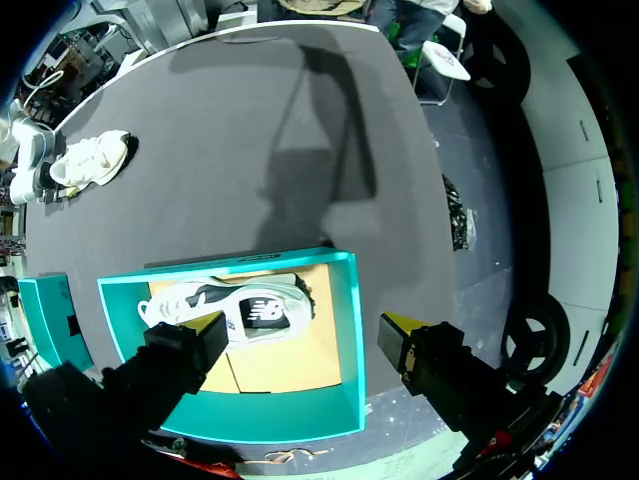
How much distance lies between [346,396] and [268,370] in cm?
15.9

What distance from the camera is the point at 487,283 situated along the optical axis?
128.7 cm

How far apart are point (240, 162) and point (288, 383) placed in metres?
0.430

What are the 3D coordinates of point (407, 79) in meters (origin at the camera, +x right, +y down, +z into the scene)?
(0.245, -0.410, 0.386)

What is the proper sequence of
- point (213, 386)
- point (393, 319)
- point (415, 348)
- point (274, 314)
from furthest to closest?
point (213, 386)
point (274, 314)
point (393, 319)
point (415, 348)

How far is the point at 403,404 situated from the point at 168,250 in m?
1.878

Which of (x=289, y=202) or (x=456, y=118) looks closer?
(x=289, y=202)

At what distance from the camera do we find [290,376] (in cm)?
34.9

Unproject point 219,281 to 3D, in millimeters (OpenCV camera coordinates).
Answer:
(-156, 70, 325)

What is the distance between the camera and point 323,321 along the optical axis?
358mm

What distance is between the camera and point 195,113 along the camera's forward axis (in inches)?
13.13

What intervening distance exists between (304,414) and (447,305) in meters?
0.377

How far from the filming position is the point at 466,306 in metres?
1.260

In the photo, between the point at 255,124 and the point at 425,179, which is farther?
the point at 425,179

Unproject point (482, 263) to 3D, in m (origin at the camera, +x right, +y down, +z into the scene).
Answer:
(1.354, 0.191, 1.274)

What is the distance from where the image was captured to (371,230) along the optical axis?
1.219 feet

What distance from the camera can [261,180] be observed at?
0.350 metres

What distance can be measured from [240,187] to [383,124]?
31.3cm

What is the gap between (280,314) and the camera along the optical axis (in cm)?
30.0

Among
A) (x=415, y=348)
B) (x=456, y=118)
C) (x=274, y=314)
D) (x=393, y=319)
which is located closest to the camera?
(x=415, y=348)

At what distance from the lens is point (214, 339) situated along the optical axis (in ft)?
0.285

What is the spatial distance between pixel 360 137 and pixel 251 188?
0.229 meters
